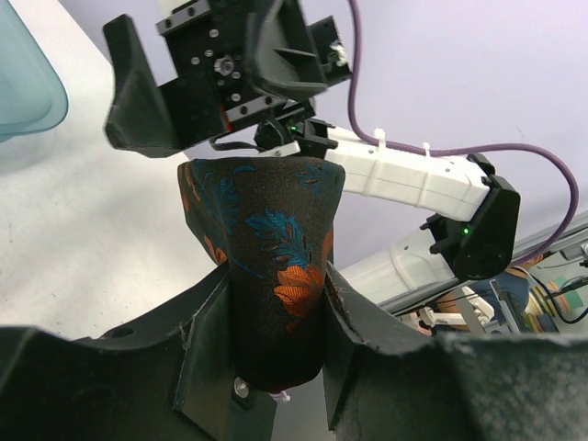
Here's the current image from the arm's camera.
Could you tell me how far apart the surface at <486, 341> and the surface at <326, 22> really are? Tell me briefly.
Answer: The surface at <486, 341> and the surface at <326, 22> sit about 327 millimetres from each other.
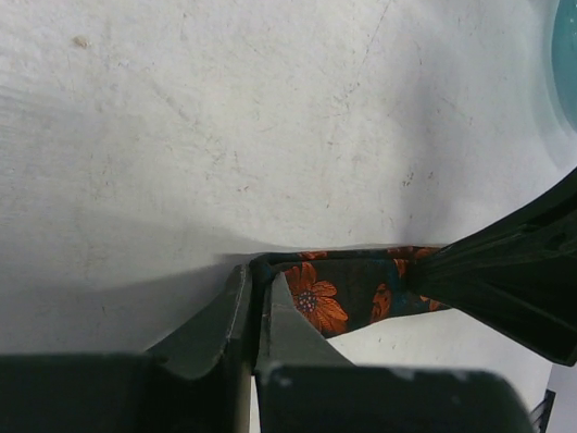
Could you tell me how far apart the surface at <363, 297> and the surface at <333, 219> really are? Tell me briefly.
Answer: The surface at <363, 297> and the surface at <333, 219> sit about 41 millimetres from each other.
